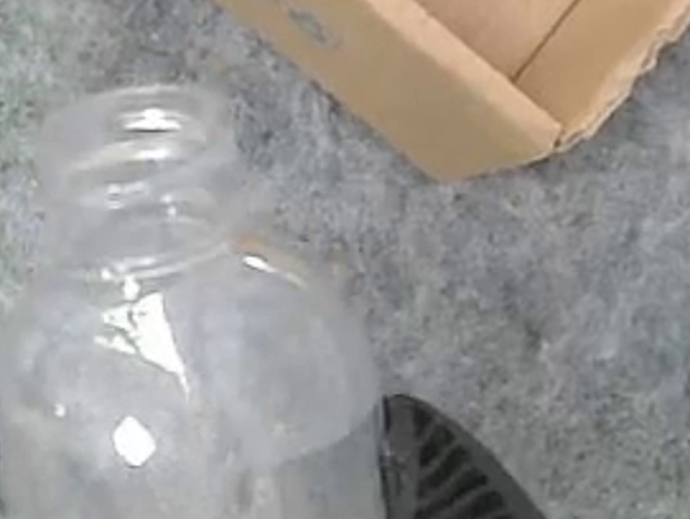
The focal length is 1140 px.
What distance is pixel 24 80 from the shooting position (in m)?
0.207

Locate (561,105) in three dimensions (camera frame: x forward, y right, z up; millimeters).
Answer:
(194, 35, 25)

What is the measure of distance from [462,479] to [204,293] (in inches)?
1.63

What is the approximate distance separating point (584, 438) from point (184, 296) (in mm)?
114

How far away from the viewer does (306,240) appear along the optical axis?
21.8 cm

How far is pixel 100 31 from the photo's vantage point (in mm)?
211

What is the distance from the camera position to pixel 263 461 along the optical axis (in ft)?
0.447

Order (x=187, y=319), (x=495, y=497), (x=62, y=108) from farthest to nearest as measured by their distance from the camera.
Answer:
1. (x=62, y=108)
2. (x=187, y=319)
3. (x=495, y=497)

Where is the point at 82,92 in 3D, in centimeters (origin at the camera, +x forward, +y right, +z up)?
(20.9, -4.9, 3.1)

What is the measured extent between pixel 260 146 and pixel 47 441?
9.7 cm

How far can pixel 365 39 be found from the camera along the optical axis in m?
0.182

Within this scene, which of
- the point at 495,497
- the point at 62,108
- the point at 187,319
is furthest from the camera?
the point at 62,108

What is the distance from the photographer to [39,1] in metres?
0.208

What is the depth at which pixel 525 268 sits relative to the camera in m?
0.230

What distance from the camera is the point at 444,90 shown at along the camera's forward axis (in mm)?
179

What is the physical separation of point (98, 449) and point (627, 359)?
13.1 centimetres

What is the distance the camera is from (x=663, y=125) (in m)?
0.238

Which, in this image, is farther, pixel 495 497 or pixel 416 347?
pixel 416 347

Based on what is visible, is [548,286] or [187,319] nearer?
[187,319]

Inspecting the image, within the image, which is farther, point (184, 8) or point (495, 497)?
point (184, 8)

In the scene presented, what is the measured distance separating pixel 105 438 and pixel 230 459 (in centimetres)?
1.5

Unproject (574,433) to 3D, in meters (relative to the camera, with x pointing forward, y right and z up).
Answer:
(0.230, 0.044, -0.034)
